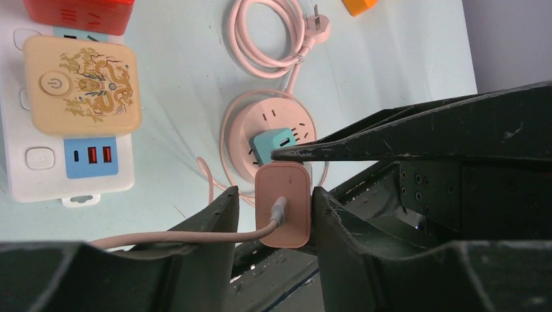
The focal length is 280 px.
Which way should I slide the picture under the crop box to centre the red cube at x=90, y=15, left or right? Right
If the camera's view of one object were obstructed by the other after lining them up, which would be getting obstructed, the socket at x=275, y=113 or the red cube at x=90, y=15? The socket
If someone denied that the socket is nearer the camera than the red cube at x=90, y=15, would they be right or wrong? Right
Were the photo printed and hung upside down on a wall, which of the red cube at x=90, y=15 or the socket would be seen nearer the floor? The red cube
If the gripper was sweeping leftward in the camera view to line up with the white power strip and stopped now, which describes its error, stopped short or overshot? Stopped short
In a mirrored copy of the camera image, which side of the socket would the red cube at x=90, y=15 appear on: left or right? Right
